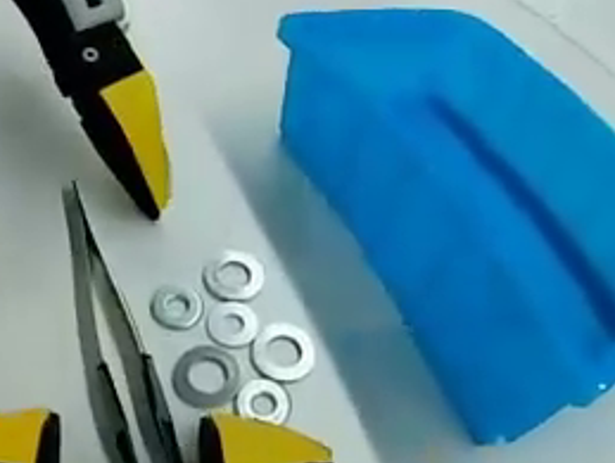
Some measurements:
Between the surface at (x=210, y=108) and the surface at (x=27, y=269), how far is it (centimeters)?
About 11.4 centimeters apart.

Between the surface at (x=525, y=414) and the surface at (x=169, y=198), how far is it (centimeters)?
About 14.0 centimeters apart.

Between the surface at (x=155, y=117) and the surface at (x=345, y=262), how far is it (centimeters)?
About 8.3 centimeters apart.

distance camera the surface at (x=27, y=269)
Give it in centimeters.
It's 14.3 centimeters away.

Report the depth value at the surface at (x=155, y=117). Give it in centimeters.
The camera is 16.1 centimeters from the surface at (x=155, y=117).

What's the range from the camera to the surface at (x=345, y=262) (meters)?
Its depth is about 0.178 meters.

